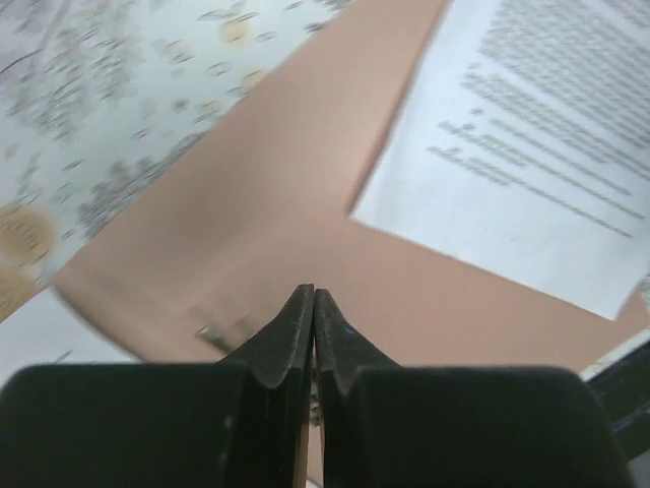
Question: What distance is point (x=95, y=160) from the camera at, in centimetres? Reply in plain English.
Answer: The distance between the lens and point (x=95, y=160) is 19 centimetres.

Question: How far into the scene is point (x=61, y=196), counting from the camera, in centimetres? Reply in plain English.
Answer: Point (x=61, y=196) is at a depth of 20 centimetres.

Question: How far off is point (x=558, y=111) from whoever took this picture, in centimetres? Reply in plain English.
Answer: Point (x=558, y=111) sits 22 centimetres from the camera.

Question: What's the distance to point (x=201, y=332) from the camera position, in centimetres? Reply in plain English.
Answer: The distance between the lens and point (x=201, y=332) is 24 centimetres.

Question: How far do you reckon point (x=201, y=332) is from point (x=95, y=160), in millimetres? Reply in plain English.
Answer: Point (x=201, y=332) and point (x=95, y=160) sit about 111 millimetres from each other.

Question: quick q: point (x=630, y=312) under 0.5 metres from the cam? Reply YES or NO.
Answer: YES

